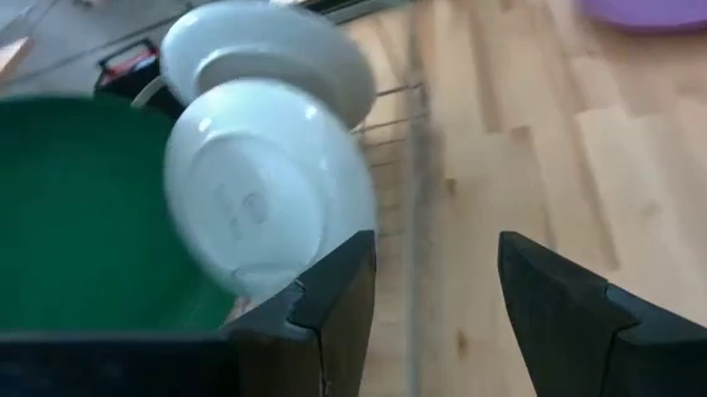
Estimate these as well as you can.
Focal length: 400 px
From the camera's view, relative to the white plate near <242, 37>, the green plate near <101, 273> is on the left.
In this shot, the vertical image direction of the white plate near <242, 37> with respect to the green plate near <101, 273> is up.
